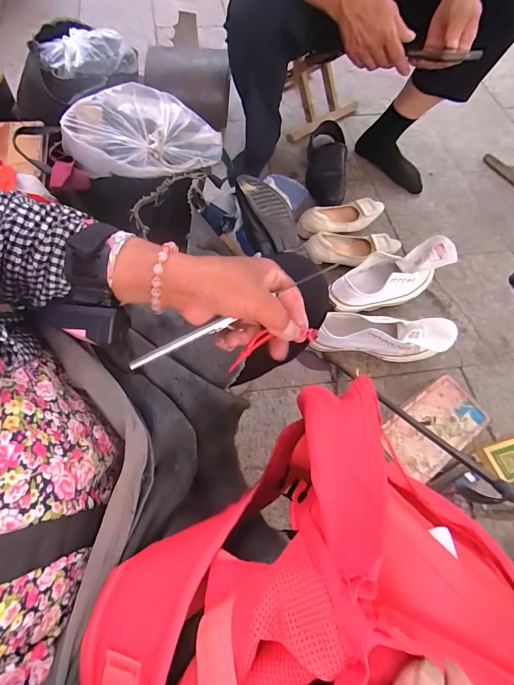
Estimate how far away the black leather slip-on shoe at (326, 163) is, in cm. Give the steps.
Edges: (328, 120), (324, 206)
Real size across the view: about 24.0 cm
Size in pixels = sqrt((328 - 324)^2 + (206 - 120)^2) = 86 px
Focal length: about 350 px
Distance from the camera = focal length * real size / size in pixels = 350 * 24.0 / 86 = 97.7 cm
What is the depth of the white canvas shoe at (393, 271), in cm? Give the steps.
Edges: (329, 294), (457, 259)
Real size across the view: about 29.7 cm
Size in pixels = sqrt((457 - 329)^2 + (294 - 259)^2) = 133 px
Distance from the camera = focal length * real size / size in pixels = 350 * 29.7 / 133 = 78.2 cm
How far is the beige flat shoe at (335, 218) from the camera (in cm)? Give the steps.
Edges: (297, 225), (384, 210)
Real size across the view: about 22.9 cm
Size in pixels = sqrt((384 - 297)^2 + (225 - 210)^2) = 88 px
Distance from the camera = focal length * real size / size in pixels = 350 * 22.9 / 88 = 91.1 cm
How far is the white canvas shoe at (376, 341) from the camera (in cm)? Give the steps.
Edges: (317, 335), (455, 343)
Real size across the view: about 29.4 cm
Size in pixels = sqrt((455 - 317)^2 + (343 - 335)^2) = 138 px
Distance from the camera = focal length * real size / size in pixels = 350 * 29.4 / 138 = 74.6 cm
